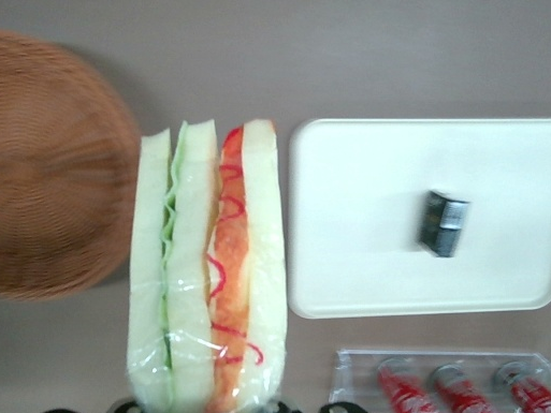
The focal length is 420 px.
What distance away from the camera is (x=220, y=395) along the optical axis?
115 millimetres

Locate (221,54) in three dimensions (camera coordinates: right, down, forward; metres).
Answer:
(-0.062, -0.175, 0.481)

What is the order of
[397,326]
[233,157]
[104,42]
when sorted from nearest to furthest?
[233,157] < [104,42] < [397,326]

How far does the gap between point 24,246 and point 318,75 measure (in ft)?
1.357

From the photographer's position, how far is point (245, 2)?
469 mm

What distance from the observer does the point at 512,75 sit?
1.689ft

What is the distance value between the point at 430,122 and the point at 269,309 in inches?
18.09

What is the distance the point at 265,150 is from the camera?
149 millimetres

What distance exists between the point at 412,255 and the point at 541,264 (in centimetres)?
18.9

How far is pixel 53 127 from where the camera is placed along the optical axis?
47.1cm

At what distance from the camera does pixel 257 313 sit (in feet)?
0.406

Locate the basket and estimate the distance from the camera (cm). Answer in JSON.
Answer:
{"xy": [15, 162], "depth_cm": 48.0}

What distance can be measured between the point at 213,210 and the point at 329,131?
396 millimetres

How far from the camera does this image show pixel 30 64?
436 mm

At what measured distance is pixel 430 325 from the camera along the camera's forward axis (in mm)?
598

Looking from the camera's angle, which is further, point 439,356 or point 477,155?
point 439,356

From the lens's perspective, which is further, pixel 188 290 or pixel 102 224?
pixel 102 224

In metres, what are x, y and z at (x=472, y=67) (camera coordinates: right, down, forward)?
(0.235, -0.167, 0.508)

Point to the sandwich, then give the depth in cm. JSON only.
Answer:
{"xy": [205, 291], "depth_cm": 12.4}
